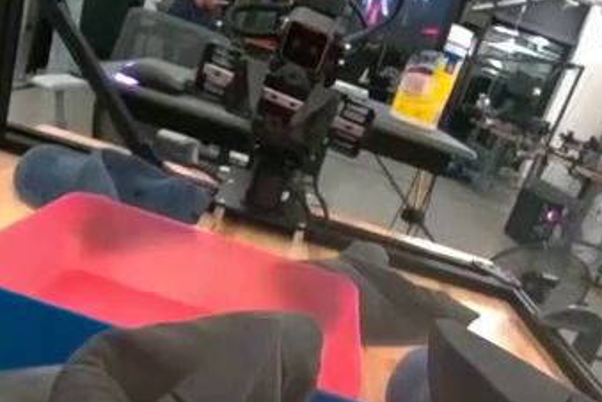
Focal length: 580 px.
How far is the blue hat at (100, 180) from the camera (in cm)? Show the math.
Real size ≈ 21.4 cm
Opposite edges: (14, 171), (210, 192)
Size in pixels = √((210 − 14)² + (192 − 171)²) = 197 px
Distance from the camera = focal length × real size ÷ size in pixels = 580 × 21.4 ÷ 197 = 63.0 cm
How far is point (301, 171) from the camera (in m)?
0.764
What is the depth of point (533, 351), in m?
0.680
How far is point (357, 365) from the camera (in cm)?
39.1
